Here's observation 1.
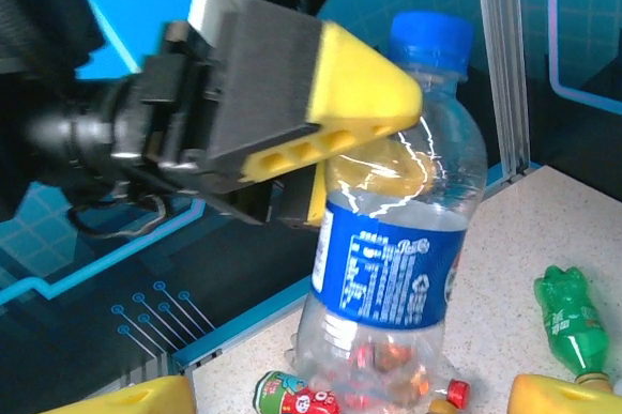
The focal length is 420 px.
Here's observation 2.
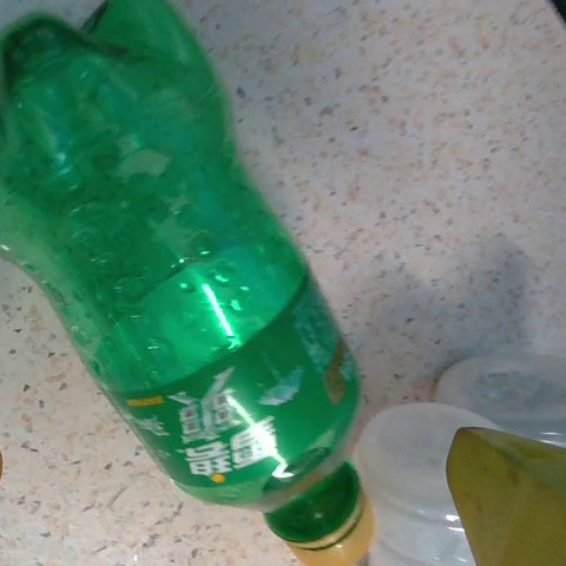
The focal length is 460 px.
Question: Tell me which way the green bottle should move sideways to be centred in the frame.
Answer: Right.

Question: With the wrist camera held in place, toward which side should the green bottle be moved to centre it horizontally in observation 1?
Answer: Left.

